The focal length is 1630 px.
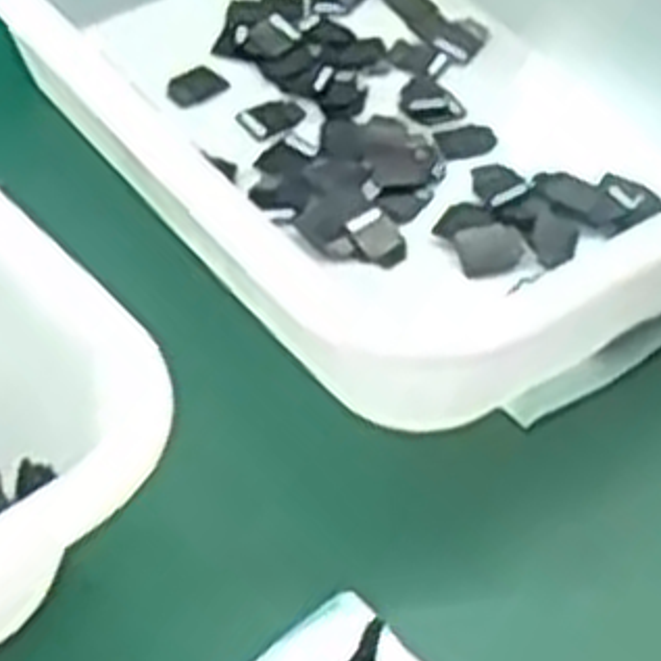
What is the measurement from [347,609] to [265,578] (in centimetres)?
2.6

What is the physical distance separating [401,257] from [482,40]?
0.107 meters

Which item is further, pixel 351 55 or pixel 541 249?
pixel 351 55

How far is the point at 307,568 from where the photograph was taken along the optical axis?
38.5 cm

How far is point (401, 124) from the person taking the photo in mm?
487

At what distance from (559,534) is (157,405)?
0.378ft

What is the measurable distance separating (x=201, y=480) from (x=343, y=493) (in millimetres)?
34

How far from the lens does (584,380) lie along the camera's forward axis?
0.422 meters

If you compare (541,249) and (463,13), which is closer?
(541,249)

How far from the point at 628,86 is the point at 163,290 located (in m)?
0.169

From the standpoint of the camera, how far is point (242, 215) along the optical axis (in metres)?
0.456

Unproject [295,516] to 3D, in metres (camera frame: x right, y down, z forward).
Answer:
(-0.008, 0.044, 0.390)

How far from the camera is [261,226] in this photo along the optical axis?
0.454 metres

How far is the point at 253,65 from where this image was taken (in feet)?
1.668

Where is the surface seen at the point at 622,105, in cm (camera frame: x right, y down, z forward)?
(8.9, -6.9, 49.3)

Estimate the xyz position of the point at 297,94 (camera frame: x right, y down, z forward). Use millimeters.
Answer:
(-10, -73, 499)

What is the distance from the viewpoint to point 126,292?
1.331 ft

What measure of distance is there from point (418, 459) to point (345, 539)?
0.028m

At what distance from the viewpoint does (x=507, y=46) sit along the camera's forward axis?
51.9 cm

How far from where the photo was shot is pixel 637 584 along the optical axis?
1.293 ft
